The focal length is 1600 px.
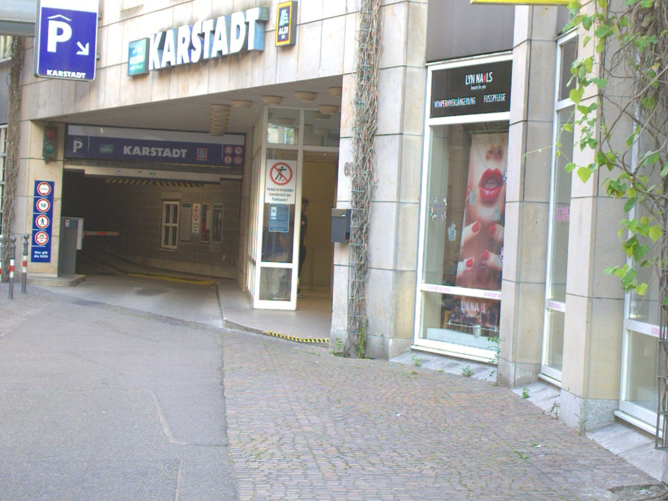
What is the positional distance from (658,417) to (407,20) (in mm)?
7806

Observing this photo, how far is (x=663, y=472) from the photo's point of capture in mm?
10114

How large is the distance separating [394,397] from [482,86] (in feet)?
13.7

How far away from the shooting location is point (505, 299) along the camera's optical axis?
16246mm

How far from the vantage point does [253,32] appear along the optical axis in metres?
21.4

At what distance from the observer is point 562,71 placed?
14.7 meters

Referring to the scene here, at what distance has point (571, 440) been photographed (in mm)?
11696

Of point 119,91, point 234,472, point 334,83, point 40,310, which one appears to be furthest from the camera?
point 119,91

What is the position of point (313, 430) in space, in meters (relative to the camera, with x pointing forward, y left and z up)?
(11.68, 0.15, -1.31)

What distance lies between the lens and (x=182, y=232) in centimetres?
3909

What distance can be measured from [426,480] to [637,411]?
104 inches

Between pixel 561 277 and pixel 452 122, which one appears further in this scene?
pixel 452 122

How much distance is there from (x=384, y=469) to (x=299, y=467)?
0.56 m

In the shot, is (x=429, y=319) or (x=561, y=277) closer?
(x=561, y=277)

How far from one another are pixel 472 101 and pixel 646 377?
232 inches

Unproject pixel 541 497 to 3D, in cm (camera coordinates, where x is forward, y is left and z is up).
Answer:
(916, -119, -141)

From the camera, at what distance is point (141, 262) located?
41.2 meters

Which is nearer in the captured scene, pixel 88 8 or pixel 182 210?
pixel 88 8

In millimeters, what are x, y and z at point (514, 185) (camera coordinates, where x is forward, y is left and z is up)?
(16592, -1875, 673)

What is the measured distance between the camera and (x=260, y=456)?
10.5 metres

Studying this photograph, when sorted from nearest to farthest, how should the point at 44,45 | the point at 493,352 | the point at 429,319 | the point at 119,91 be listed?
the point at 493,352 < the point at 429,319 < the point at 119,91 < the point at 44,45

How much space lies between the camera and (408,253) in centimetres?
1760

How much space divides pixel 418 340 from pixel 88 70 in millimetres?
11561
